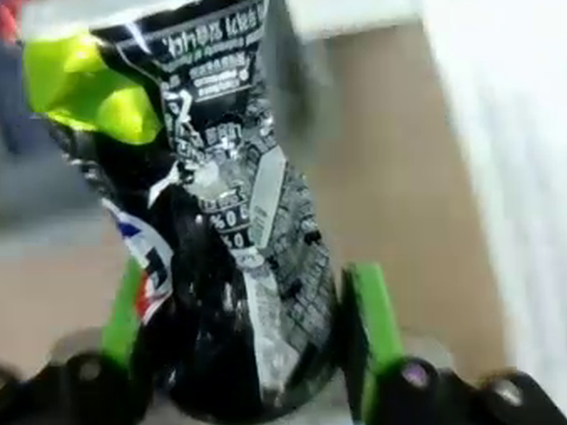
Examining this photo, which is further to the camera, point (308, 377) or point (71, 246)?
point (71, 246)

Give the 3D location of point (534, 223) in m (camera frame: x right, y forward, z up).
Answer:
(0.205, 0.470, -0.012)

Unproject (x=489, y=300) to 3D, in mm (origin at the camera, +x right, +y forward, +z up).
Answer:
(120, 338, -52)

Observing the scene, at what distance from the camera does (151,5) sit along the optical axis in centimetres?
9.5

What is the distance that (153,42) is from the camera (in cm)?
9.8

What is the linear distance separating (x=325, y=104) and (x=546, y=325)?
0.343m

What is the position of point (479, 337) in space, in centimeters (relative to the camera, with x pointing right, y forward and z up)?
(11.6, 34.3, -7.5)

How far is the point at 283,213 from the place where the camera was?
0.416 feet

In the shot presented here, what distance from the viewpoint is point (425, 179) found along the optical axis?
33.1cm

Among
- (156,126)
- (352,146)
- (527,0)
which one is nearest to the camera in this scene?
(156,126)

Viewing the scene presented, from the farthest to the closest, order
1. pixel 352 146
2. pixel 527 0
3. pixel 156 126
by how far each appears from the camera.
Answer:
pixel 527 0 → pixel 352 146 → pixel 156 126

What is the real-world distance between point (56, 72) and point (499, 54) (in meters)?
0.419

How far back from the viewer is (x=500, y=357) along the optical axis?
34.4 cm

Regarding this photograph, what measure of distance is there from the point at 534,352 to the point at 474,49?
0.258 m

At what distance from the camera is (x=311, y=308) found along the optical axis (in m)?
0.137

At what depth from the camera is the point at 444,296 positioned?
34.1 cm

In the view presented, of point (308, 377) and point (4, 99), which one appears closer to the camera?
point (308, 377)

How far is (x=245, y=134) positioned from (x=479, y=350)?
278mm

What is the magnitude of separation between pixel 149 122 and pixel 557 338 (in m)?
0.475

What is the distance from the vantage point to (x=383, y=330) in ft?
0.419

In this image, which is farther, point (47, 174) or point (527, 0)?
point (527, 0)

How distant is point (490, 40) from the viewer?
0.448 meters

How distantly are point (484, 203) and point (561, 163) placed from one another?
0.237 ft
